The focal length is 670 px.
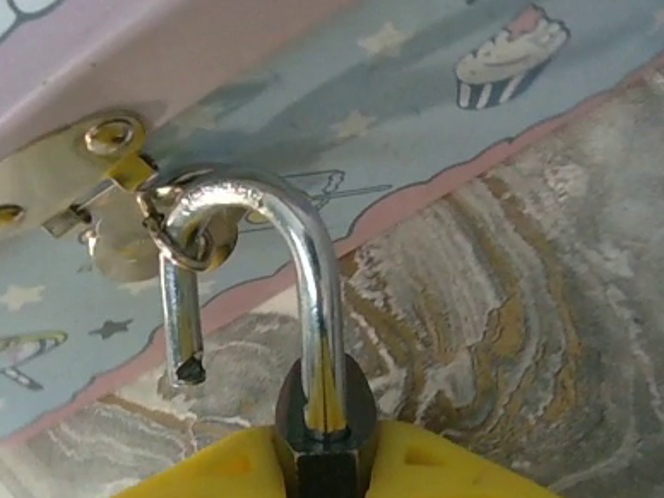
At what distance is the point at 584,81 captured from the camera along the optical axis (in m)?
0.10

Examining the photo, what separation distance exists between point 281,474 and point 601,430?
51 millimetres

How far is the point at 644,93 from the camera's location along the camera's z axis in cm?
11.1

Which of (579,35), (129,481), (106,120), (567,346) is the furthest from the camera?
(129,481)

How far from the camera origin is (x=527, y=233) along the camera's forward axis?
0.11 m

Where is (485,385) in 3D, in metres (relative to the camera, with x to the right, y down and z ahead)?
(0.025, 0.022, 0.110)

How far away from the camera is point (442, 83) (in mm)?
83

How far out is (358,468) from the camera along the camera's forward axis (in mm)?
79

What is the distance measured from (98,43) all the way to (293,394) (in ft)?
0.16

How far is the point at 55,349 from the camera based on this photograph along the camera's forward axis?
0.354 feet

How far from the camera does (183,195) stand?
7.5 cm

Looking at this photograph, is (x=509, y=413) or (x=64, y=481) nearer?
(x=509, y=413)

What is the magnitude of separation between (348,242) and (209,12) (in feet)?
0.22

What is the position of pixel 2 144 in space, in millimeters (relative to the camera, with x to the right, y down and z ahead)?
(-30, -10, 60)

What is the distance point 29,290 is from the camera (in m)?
0.09

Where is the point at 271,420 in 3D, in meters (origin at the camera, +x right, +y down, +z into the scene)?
(-0.011, 0.031, 0.124)

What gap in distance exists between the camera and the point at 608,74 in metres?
0.10

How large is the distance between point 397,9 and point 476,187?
0.185ft

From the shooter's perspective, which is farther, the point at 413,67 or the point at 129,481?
the point at 129,481

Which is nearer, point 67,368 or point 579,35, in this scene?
point 579,35

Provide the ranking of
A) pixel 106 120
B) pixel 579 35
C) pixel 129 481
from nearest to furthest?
1. pixel 106 120
2. pixel 579 35
3. pixel 129 481

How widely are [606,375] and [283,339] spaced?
56mm

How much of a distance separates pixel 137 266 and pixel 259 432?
0.03m
